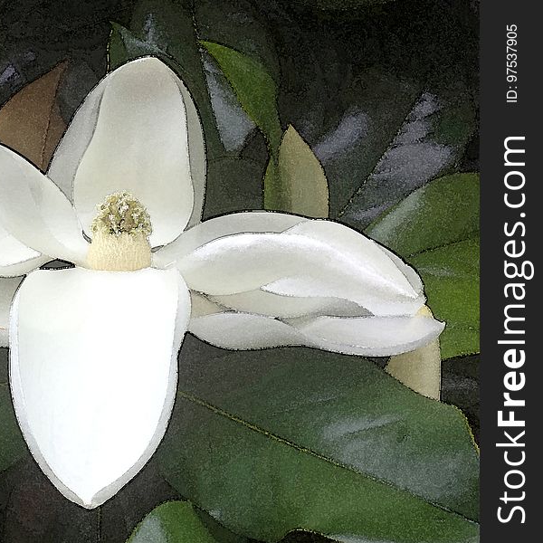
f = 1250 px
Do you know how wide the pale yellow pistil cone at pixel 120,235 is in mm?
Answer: 20 mm
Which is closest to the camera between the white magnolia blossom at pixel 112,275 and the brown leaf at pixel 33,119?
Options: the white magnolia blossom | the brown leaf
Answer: the white magnolia blossom
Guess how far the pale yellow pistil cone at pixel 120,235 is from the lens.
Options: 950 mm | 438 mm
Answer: 438 mm
